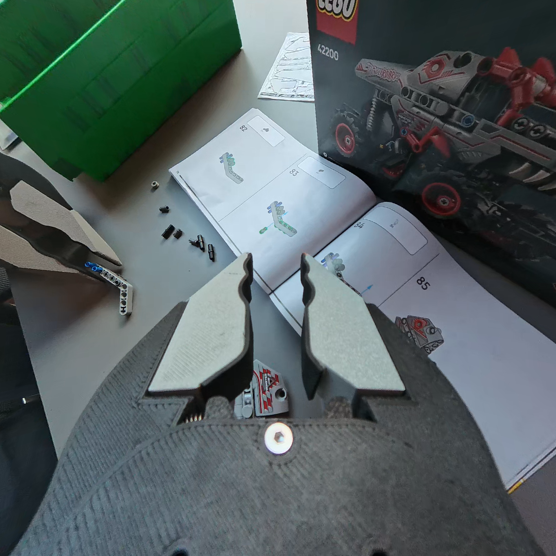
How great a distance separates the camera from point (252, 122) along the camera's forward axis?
271mm

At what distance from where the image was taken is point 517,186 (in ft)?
0.39

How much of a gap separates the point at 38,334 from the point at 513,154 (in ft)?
1.36

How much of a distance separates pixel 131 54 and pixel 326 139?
0.732 ft

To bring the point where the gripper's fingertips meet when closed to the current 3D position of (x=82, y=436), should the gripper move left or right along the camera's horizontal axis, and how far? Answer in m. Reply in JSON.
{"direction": "left", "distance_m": 0.044}

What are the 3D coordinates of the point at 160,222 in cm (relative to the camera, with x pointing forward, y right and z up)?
(26.2, -13.2, 6.3)

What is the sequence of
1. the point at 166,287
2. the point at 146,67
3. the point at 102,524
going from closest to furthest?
1. the point at 102,524
2. the point at 166,287
3. the point at 146,67

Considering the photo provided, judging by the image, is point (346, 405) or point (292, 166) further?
point (292, 166)

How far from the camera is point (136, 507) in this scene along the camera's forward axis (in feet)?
0.13

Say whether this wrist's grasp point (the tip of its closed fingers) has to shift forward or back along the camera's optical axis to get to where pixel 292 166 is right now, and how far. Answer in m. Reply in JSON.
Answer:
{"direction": "forward", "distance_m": 0.085}

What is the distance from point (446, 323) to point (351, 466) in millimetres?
166

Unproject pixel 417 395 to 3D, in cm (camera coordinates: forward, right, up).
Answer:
(6.2, 3.7, -3.1)

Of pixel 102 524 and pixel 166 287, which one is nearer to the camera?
pixel 102 524

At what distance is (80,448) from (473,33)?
0.597 feet

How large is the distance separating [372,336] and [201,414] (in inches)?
2.31

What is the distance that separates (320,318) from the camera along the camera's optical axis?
0.286 feet

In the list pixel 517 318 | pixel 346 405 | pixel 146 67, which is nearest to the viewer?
pixel 346 405

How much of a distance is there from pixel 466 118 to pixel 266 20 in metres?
0.37

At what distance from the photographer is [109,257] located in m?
0.24

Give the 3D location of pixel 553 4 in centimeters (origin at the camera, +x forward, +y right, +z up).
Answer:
(7.3, 8.6, 8.6)

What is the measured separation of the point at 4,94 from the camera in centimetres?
31.5

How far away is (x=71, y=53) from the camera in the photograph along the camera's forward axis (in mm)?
209

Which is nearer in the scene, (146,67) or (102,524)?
(102,524)

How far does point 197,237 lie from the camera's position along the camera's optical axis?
0.782 ft

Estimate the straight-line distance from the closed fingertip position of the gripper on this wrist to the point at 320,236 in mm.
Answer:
65

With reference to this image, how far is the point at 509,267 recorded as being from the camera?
161 mm

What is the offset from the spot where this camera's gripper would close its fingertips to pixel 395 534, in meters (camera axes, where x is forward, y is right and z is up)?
(-0.115, 0.020, -0.056)
